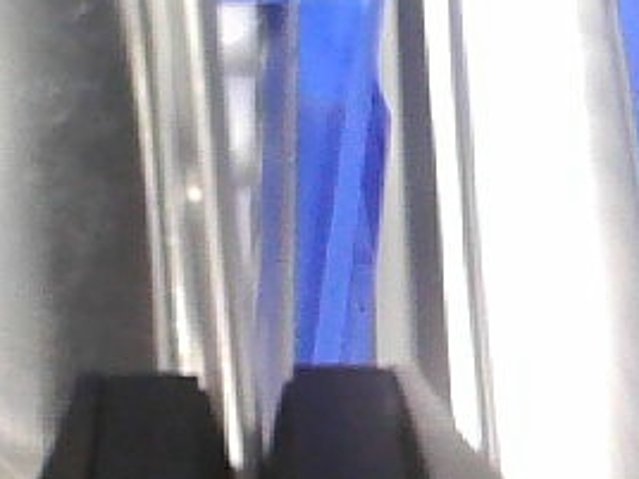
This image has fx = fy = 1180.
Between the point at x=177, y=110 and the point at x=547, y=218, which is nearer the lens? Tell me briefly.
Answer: Looks like the point at x=177, y=110.
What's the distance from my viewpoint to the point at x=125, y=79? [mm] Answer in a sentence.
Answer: It's 175 millimetres away.
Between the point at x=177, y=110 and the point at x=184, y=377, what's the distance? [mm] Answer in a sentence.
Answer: The distance is about 61 millimetres.
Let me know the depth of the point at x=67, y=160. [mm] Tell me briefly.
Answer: 175 millimetres or so.
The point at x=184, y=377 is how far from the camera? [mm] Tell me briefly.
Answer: Around 112 millimetres.
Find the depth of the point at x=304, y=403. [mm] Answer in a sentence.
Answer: It's about 110 millimetres away.
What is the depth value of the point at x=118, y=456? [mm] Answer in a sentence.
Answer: It's about 100 millimetres away.
